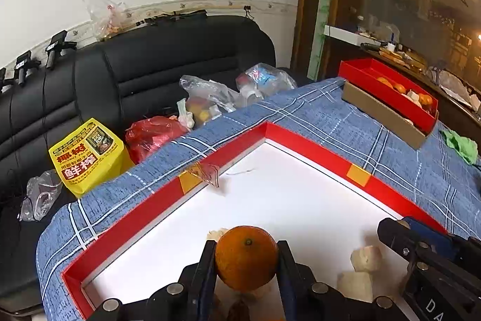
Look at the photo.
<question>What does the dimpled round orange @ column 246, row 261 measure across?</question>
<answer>About 3.0 cm.</answer>
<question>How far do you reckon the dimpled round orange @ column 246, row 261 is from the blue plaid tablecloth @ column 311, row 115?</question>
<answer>About 30.3 cm.</answer>
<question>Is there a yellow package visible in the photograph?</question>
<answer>Yes, there is.</answer>
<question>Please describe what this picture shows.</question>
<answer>The picture shows a black gripper with an orange fruit between its jaws above a white, red-rimmed tray on a cloth-covered surface, with a black sofa holding several bags behind it.</answer>
